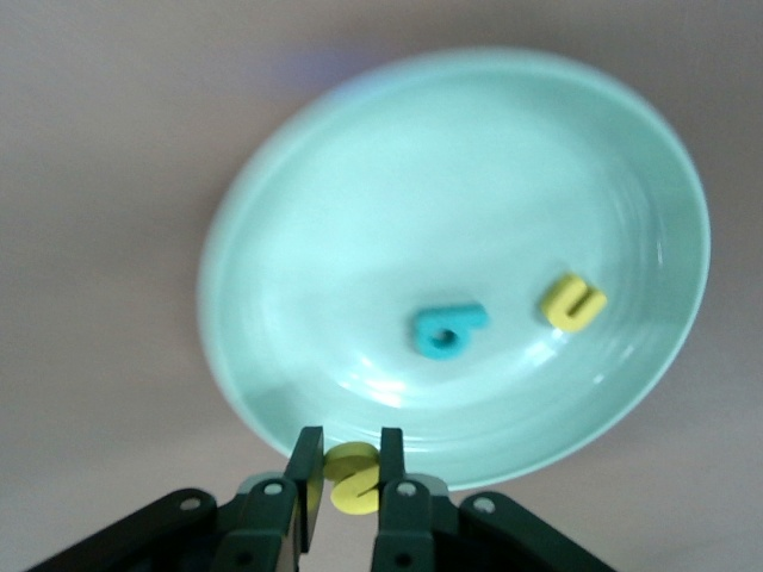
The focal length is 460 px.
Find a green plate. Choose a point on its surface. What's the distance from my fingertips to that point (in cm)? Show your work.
Where the fingertips would meet: pixel (354, 455), depth ≈ 16.4 cm
Green plate: pixel (359, 156), depth ≈ 16.4 cm
Ahead = object depth - fingertip depth = 16.4 - 16.4 = 0.0 cm
Right of the fingertips ≈ 0.2 cm
Down from the fingertips ≈ -10.6 cm
Distance = √(ahead² + right² + down²) = √(0.0² + 0.2² + (-10.6)²) = 10.6 cm
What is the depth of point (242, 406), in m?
0.190
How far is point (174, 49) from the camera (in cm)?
14.8
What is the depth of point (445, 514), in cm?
11.4
